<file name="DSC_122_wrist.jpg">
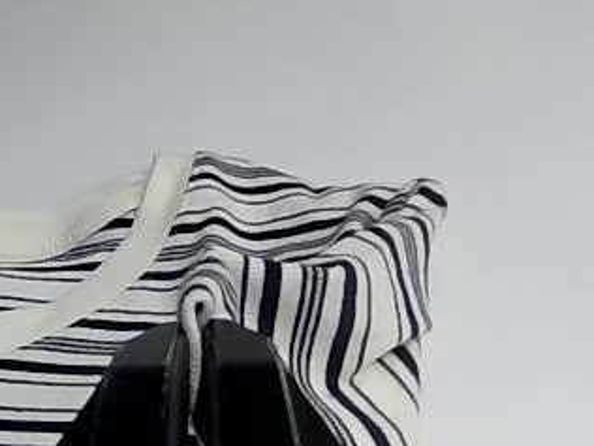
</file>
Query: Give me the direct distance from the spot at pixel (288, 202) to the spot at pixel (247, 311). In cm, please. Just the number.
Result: 5.6
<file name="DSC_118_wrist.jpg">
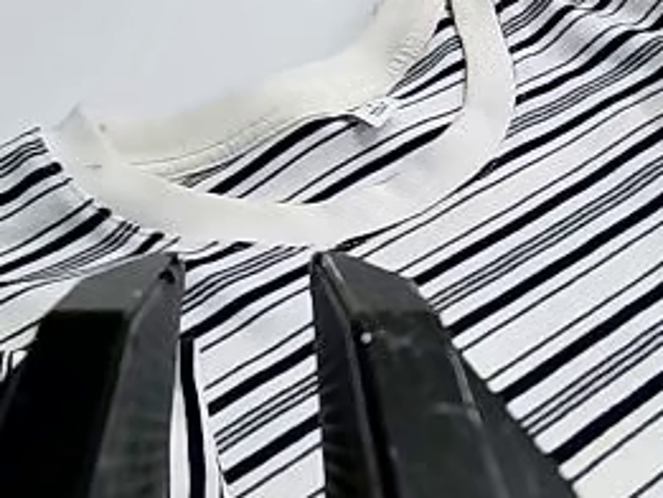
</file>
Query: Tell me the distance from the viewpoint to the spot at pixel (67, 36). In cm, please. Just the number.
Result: 29.0
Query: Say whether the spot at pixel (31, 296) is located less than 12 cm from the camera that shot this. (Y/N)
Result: N
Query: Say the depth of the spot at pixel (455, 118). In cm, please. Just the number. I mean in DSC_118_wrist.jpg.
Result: 25.0
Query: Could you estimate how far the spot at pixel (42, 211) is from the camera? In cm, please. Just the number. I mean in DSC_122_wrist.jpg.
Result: 21.7
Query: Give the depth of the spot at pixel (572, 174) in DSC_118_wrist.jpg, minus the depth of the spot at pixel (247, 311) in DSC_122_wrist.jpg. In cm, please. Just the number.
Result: 7.8
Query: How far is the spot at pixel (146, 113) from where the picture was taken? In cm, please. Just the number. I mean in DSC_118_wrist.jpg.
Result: 25.9
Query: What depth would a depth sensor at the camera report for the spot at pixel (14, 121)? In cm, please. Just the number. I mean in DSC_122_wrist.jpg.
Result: 29.8
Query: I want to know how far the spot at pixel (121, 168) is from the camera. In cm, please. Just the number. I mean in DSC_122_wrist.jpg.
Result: 25.5
